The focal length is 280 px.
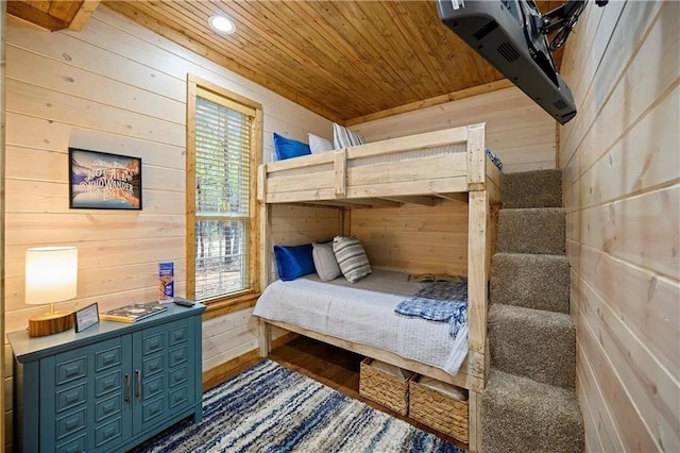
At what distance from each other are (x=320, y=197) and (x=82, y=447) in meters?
1.84

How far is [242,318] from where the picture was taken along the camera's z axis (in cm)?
246

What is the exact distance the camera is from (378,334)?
1855 mm

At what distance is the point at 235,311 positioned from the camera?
2.40 meters

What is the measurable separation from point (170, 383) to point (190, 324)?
326mm

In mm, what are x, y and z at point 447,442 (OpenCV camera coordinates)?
(620, 1243, 1605)

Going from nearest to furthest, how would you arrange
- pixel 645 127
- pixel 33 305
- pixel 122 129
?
pixel 645 127 < pixel 33 305 < pixel 122 129

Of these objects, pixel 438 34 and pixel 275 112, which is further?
pixel 275 112

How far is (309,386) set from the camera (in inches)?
83.2

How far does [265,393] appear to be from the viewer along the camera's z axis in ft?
6.59

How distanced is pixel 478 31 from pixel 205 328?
2.40 meters

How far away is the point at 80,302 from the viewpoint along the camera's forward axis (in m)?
1.57

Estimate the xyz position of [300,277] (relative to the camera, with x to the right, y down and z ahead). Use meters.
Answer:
(-0.39, 0.49, 2.71)

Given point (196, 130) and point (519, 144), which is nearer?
point (196, 130)

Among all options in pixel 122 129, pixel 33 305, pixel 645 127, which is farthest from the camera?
pixel 122 129

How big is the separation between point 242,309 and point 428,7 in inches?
104

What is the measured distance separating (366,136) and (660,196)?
323cm

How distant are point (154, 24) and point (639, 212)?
2.67 meters

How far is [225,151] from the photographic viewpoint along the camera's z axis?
2.40m

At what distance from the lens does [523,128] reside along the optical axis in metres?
2.62

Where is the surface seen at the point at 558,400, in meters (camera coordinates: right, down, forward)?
(1.09, 0.86, 1.39)

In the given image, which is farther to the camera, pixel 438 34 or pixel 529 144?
pixel 529 144

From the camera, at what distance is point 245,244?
8.58ft
